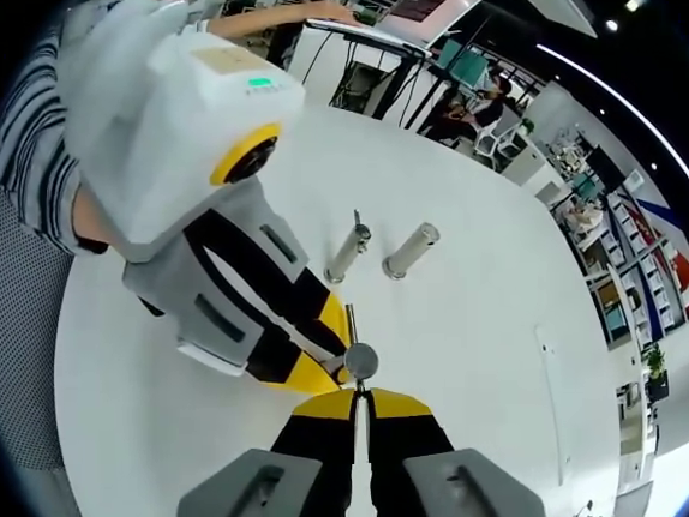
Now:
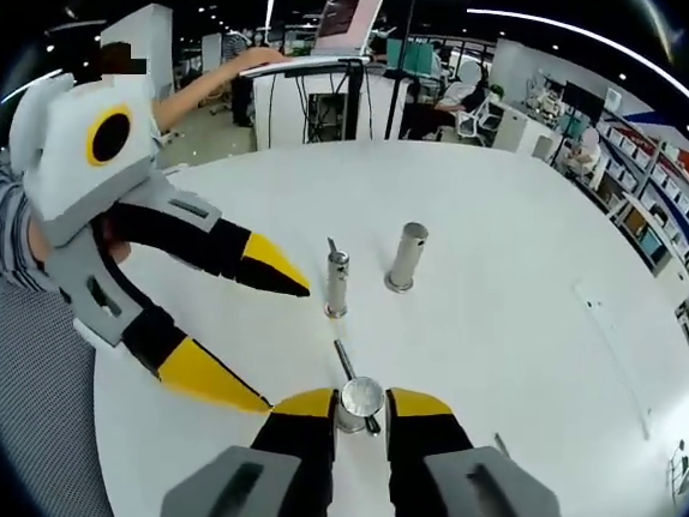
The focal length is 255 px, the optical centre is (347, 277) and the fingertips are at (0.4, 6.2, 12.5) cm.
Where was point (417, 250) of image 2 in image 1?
[424, 248]
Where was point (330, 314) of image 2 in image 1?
[328, 278]
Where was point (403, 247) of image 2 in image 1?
[413, 241]
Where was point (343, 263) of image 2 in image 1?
[365, 238]
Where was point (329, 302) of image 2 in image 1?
[331, 267]
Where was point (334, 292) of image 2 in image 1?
[341, 259]
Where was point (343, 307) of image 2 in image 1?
[342, 276]
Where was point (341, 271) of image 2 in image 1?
[361, 245]
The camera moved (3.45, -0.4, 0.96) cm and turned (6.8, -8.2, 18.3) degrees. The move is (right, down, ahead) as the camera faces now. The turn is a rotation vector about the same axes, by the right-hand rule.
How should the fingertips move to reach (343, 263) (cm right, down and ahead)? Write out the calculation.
Same point in image 1: (365, 238)
Lens distortion: small
Without the rotation = (365, 238) rotated by (-6.8, 8.2, -18.3) degrees = (393, 258)
Shift in x = 393 − 343 = 50 px
Pixels from centre = 393 − 347 = 46 px
Depth = (focal length × move right − pixels from centre × move ahead) ÷ shift = (255 × 3.45 − 46 × 0.96) ÷ 50 = (879.75 − 44.16) ÷ 50 = 835.59 ÷ 50 = 16.7 cm
Right of the camera = (x − centre x) × depth ÷ focal length = (343 − 347) × 16.7 ÷ 255 = -0.3 cm
Down from the camera = (y − centre y) × depth ÷ focal length = (263 − 277) × 16.7 ÷ 255 = -0.9 cm
Offset = (right, down, depth) − fingertips = (-0.3, -0.9, 16.7) − (0.4, 6.2, 12.5) = (-0.7, -7.1, 4.2) cm
Would the fingertips close on that exact spot? no
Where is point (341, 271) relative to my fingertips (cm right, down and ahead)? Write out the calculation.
Same point in image 1: (361, 245)
Lens distortion: small
Without the rotation = (361, 245) rotated by (-6.8, 8.2, -18.3) degrees = (391, 266)
Shift in x = 391 − 341 = 50 px
Pixels from centre = 391 − 347 = 44 px
Depth = (focal length × move right − pixels from centre × move ahead) ÷ shift = (255 × 3.45 − 44 × 0.96) ÷ 50 = (879.75 − 42.24) ÷ 50 = 837.51 ÷ 50 = 16.8 cm
Right of the camera = (x − centre x) × depth ÷ focal length = (341 − 347) × 16.8 ÷ 255 = -0.4 cm
Down from the camera = (y − centre y) × depth ÷ focal length = (271 − 277) × 16.8 ÷ 255 = -0.4 cm
Offset = (right, down, depth) − fingertips = (-0.4, -0.4, 16.8) − (0.4, 6.2, 12.5) = (-0.8, -6.6, 4.3) cm
Would the fingertips close on that exact spot? no
